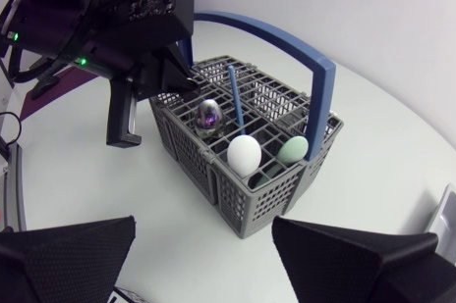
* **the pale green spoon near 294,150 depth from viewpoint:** 17 cm.
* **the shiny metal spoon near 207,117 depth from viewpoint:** 20 cm.
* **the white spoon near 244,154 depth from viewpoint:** 17 cm.
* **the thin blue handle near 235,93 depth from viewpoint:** 18 cm.
